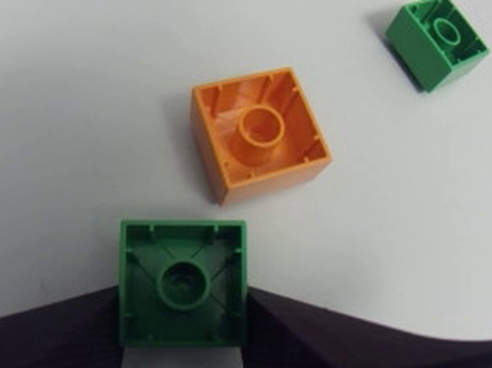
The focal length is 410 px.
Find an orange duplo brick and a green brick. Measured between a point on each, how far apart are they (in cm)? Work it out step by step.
Orange duplo brick: pixel (253, 96), depth ≈ 12.1 cm
Green brick: pixel (182, 264), depth ≈ 9.8 cm
Offset in the image plane ≈ 5.1 cm
Depth offset = 12.1 − 9.8 = 2.3 cm
Total distance = √(offset in the image plane² + depth offset²) = √(5.1² + 2.3²) = 5.6 cm
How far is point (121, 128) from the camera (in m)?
0.132
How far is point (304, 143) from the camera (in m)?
0.115
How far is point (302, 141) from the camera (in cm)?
11.6
